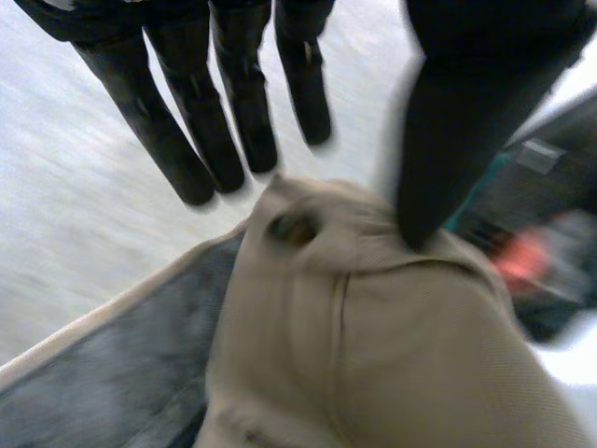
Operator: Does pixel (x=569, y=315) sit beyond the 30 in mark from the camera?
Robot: No.
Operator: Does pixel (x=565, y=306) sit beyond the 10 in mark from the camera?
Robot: Yes.
